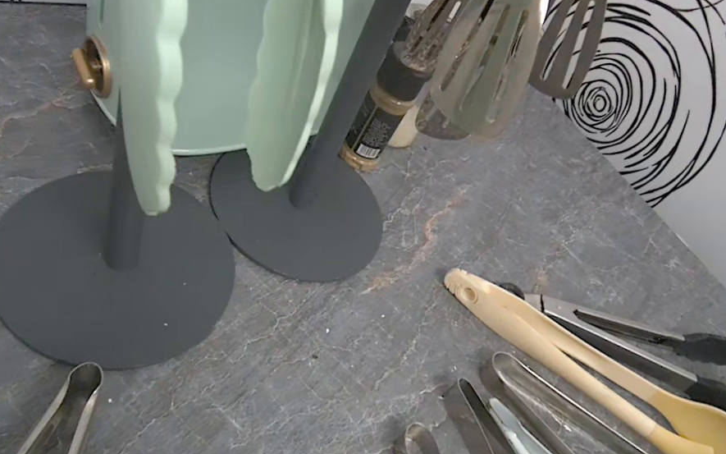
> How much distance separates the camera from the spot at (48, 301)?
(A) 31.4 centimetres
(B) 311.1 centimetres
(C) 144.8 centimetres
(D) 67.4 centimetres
A
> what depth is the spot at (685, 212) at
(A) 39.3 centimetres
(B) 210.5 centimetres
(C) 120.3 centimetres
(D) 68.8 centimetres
D
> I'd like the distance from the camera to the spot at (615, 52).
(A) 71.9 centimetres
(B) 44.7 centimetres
A
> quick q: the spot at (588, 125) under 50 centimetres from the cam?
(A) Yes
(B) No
B
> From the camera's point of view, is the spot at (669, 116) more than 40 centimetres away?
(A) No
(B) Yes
B
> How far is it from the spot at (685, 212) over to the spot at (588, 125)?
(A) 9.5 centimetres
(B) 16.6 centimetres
B
